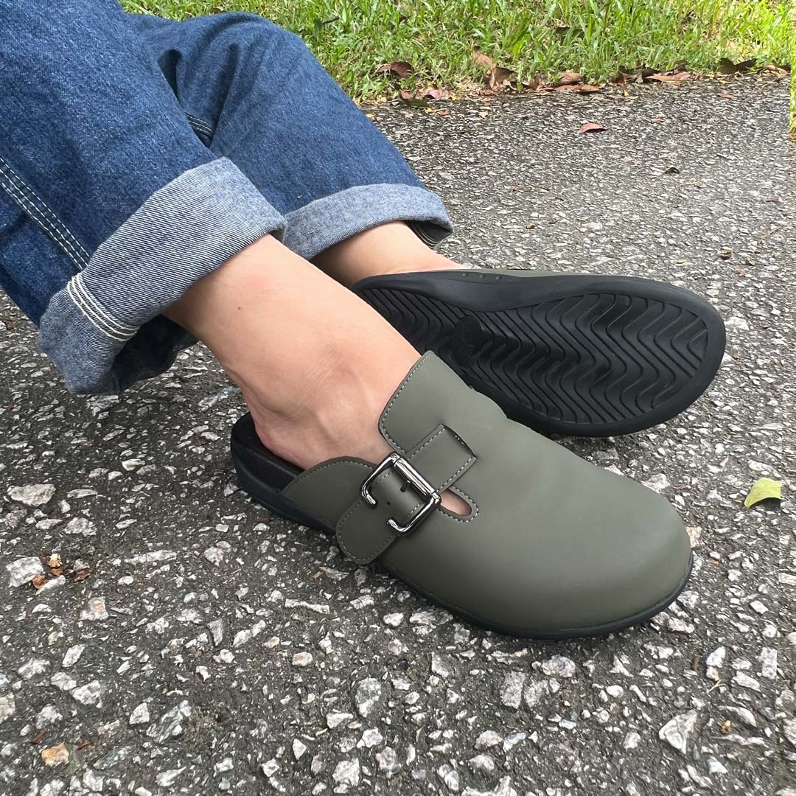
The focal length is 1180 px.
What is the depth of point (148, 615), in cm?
64.9
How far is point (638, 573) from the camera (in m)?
0.59
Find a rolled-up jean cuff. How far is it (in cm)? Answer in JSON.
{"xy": [150, 277], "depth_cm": 61.1}
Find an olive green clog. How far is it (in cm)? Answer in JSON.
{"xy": [511, 522], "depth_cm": 61.1}
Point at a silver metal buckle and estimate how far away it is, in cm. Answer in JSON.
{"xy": [411, 480], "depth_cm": 61.5}
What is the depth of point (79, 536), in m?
0.70
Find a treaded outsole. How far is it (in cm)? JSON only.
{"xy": [564, 346], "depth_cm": 72.0}
